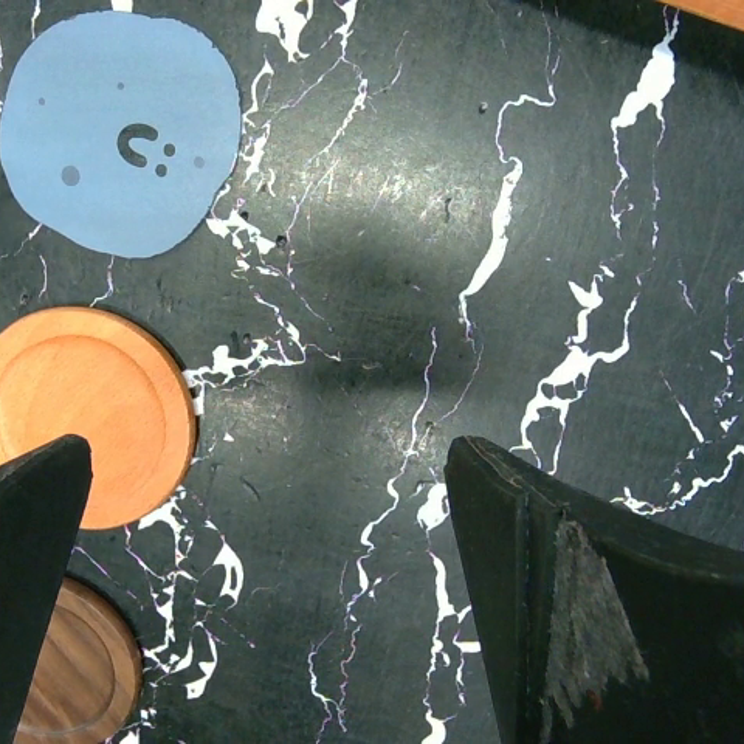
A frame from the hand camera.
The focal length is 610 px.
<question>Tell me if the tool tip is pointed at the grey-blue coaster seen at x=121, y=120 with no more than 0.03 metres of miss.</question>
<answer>no</answer>
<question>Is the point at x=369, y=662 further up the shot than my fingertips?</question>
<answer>no</answer>
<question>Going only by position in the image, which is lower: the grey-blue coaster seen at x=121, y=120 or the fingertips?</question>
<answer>the fingertips</answer>
